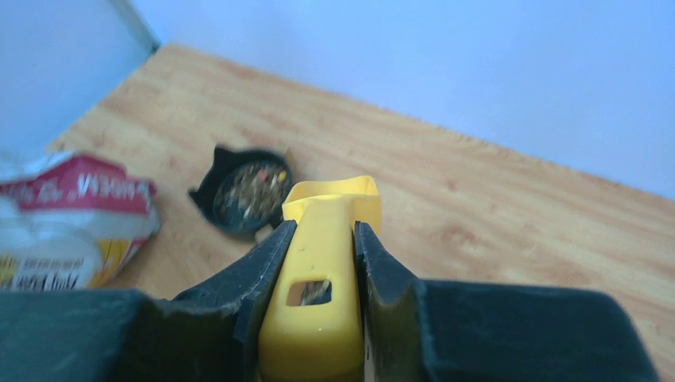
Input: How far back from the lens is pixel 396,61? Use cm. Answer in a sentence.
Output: The distance from the camera to pixel 396,61 is 45.8 cm.
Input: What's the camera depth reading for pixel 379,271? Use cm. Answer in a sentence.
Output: The camera is separated from pixel 379,271 by 8.8 cm.
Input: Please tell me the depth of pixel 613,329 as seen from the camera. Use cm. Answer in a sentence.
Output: From the viewpoint of this photo, pixel 613,329 is 3.1 cm away.
